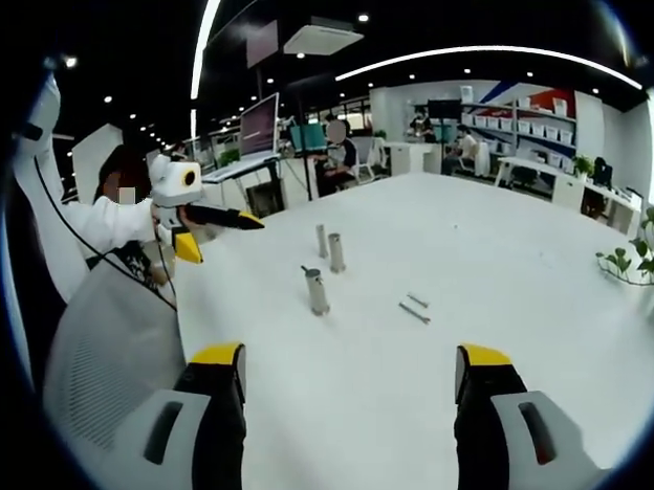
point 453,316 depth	245 mm
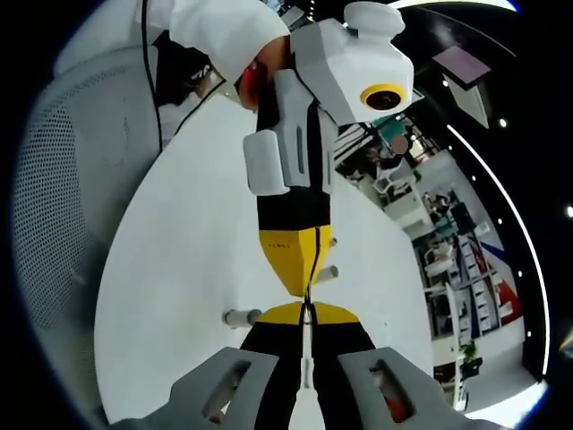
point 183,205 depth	223 mm
